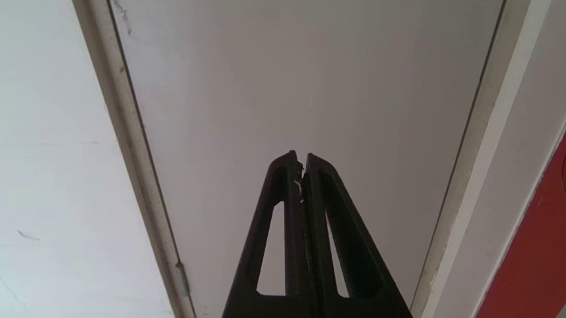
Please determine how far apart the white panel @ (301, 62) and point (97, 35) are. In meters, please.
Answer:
0.27
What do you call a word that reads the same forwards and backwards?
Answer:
A palindrome
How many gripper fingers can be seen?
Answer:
Two gripper fingers can be seen.
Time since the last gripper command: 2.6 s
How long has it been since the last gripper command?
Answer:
It has been 2.6 seconds since the last gripper command.
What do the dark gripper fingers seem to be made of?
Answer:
They seem to be made of black plastic.
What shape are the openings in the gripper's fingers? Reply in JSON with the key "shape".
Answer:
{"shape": "triangular"}
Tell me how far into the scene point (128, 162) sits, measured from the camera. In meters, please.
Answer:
0.66
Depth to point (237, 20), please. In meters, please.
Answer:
0.56
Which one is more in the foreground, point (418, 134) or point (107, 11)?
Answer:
point (107, 11)
